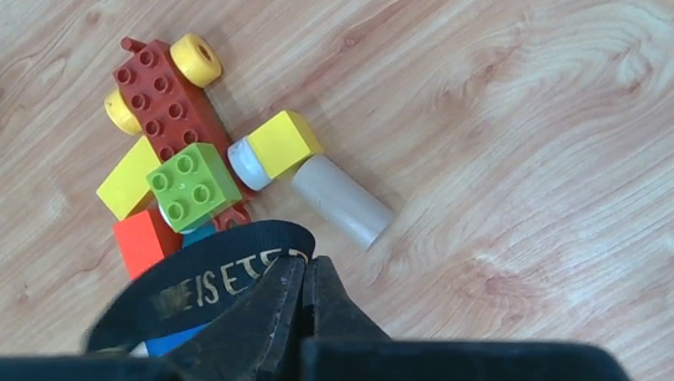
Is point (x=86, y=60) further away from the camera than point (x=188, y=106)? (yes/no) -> yes
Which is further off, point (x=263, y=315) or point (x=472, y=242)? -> point (x=472, y=242)
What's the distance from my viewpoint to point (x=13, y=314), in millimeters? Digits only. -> 338
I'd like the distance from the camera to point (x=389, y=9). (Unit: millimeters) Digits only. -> 269
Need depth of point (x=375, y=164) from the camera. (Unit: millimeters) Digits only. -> 273
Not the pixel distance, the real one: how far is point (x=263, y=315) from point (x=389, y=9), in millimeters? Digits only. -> 212
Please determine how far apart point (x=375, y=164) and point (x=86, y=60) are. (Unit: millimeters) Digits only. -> 188
